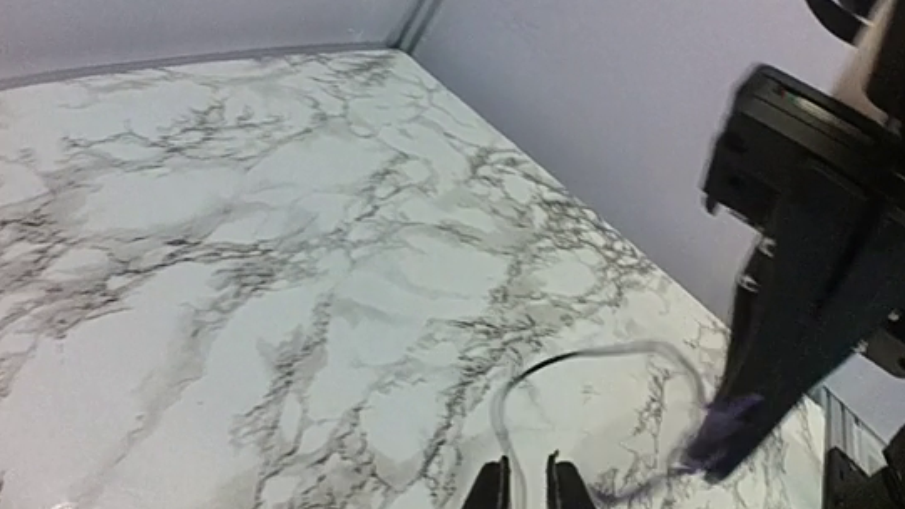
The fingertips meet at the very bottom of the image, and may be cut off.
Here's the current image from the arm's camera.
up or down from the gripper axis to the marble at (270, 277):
down
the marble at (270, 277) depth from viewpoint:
13.0 in
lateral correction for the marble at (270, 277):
left by 6.4 in
